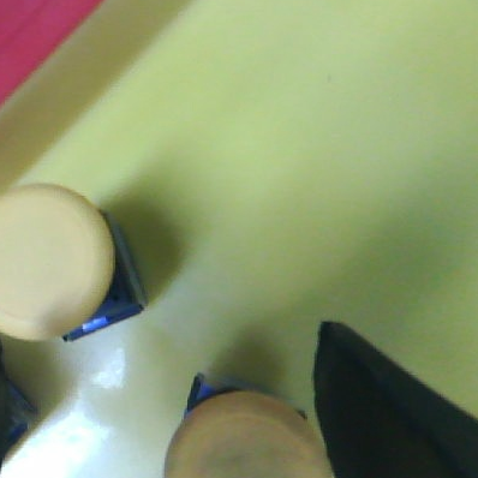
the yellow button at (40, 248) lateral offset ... Left 0.032 m
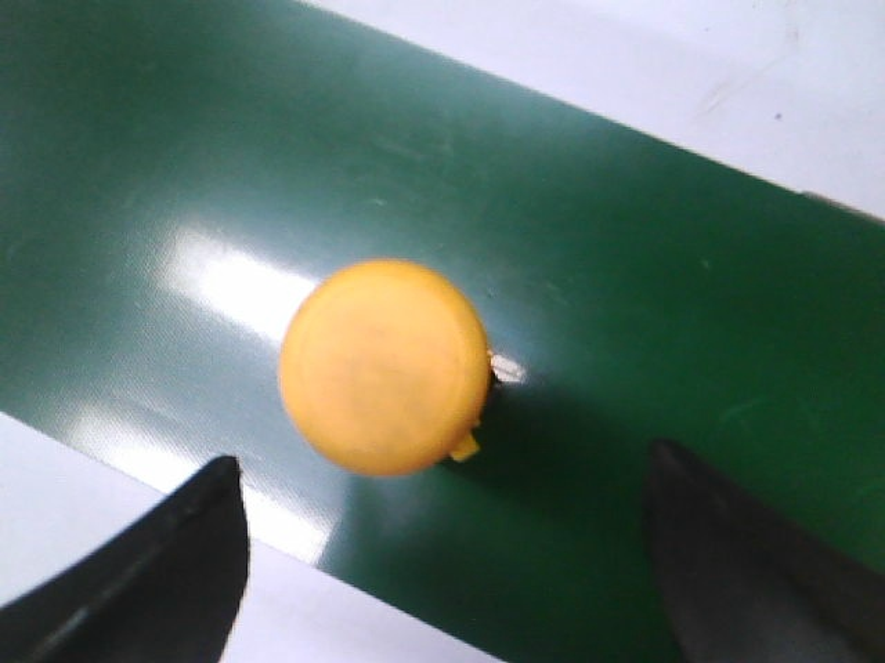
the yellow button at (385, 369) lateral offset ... Left 0.011 m
